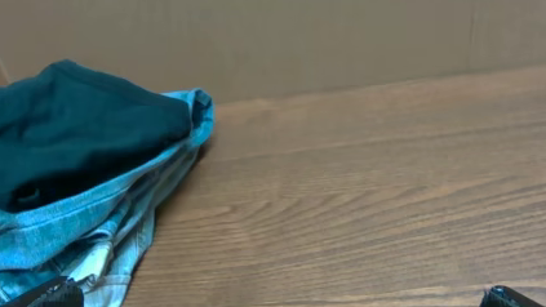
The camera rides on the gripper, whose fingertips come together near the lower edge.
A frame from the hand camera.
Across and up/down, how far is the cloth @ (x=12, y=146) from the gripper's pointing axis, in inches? left: 7.8, down: 2.2
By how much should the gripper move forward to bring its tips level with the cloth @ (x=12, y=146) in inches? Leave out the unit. 7.9
